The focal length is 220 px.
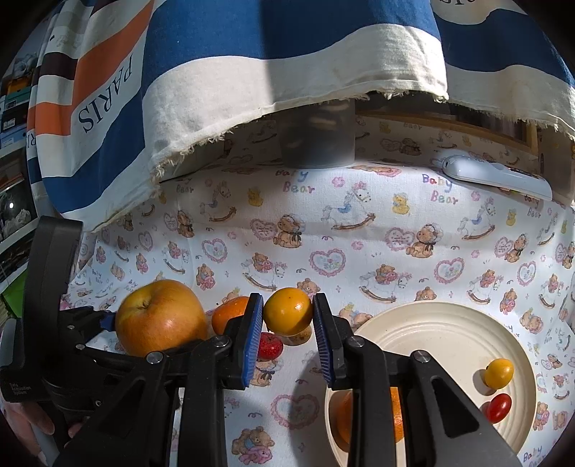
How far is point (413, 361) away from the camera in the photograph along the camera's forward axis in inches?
2.44

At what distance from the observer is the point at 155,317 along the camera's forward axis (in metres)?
0.132

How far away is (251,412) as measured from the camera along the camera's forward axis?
0.428 ft

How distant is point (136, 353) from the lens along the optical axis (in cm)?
11.9

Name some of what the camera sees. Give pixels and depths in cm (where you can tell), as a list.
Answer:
- ridged cream plate (449, 331): 15.9 cm
- apple (160, 318): 13.3 cm
- teddy-bear-print cotton tablecloth (359, 237): 19.5 cm
- small round orange fruit (288, 311): 10.9 cm
- white remote handset (496, 176)
- strawberry (268, 345): 17.0 cm

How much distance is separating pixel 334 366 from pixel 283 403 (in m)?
0.108

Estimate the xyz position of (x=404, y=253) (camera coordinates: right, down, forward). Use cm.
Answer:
(11.0, 1.1, 18.8)

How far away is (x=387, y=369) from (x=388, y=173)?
0.503ft

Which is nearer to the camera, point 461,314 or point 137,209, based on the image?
point 461,314

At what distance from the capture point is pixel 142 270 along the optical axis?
0.973 ft

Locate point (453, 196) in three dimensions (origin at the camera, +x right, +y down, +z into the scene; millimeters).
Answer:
(144, -40, 149)

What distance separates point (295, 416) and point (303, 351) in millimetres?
65

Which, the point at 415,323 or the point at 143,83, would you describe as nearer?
the point at 143,83

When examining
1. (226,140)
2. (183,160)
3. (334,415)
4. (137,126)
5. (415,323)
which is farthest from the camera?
(226,140)

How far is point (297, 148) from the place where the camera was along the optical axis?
19.2 cm

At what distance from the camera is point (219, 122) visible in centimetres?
9.8

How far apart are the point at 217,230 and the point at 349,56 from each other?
20.9 centimetres

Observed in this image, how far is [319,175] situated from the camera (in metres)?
0.183
